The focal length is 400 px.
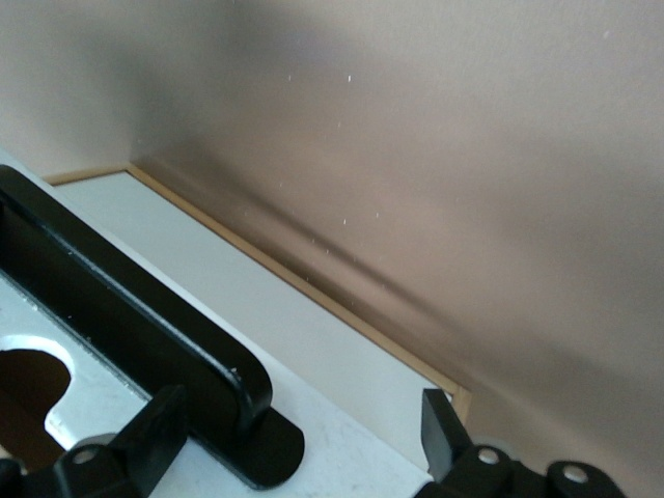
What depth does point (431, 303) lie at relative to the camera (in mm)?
268

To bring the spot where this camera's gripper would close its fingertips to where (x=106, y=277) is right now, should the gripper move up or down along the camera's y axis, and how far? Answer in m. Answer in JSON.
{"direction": "up", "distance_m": 0.050}

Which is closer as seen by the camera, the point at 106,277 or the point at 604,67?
the point at 106,277

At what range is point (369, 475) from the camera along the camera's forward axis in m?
0.146

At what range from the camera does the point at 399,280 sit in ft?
0.894

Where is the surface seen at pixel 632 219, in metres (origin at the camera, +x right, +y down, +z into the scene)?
(0.149, -0.016, 0.199)

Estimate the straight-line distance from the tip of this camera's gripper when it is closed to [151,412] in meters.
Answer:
0.060

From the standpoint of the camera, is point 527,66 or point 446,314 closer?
point 527,66

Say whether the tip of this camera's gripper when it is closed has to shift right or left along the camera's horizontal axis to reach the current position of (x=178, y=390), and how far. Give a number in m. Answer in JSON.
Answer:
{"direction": "left", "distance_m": 0.046}

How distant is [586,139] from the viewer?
196mm

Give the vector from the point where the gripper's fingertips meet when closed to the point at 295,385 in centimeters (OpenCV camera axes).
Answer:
(-0.5, -0.4, 0.1)

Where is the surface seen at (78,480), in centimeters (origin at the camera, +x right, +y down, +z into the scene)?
(-6.2, 5.6, 9.6)

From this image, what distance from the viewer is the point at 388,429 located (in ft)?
0.773

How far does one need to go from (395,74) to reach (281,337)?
17.9 centimetres

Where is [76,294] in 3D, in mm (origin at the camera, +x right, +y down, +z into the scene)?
(-101, 17, 155)

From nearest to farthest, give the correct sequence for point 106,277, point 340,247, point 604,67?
point 106,277 < point 604,67 < point 340,247

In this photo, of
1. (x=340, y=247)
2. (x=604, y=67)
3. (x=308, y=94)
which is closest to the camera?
(x=604, y=67)

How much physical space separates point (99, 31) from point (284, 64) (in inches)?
6.92

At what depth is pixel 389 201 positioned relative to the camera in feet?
0.838

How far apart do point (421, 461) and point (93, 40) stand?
1.282 feet

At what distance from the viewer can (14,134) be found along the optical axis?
42.2 cm

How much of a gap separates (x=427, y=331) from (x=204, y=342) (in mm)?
182

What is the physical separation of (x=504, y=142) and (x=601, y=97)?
0.046 m

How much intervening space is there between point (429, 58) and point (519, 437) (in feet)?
0.827

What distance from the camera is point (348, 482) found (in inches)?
5.60

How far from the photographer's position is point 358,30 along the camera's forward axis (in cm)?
22.6

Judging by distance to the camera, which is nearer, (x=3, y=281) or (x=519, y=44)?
(x=3, y=281)
